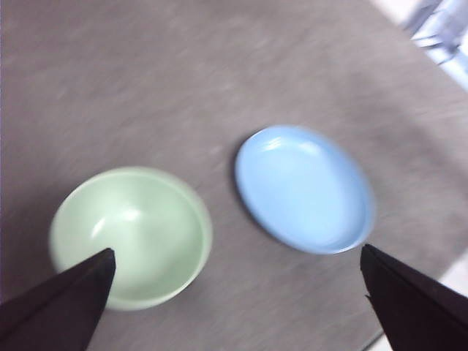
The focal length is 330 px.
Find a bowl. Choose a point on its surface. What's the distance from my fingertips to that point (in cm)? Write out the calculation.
Where the fingertips would meet: at (242, 255), depth: about 12.3 cm
Bowl: at (131, 235), depth: about 35.3 cm
Ahead = object depth - fingertip depth = 35.3 - 12.3 = 23.0 cm
Right of the fingertips: about -11.5 cm
Down from the fingertips: about 3.4 cm
Distance = sqrt(ahead^2 + right^2 + down^2) = sqrt(23.0^2 + (-11.5)^2 + 3.4^2) = 25.9 cm
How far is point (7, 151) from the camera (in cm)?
36.5
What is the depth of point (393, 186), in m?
0.556
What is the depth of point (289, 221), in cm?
43.5
